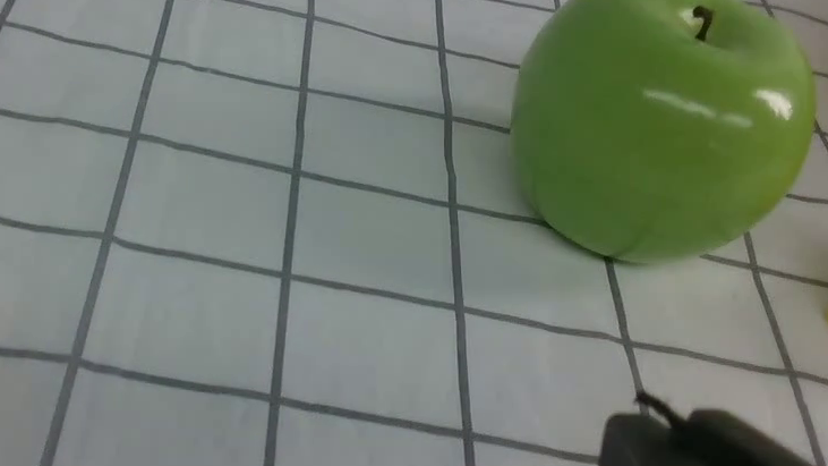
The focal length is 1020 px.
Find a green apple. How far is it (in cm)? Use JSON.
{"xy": [667, 87], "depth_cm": 26.0}
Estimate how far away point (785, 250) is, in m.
0.32
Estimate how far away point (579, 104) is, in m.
0.27
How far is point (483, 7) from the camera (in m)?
0.38
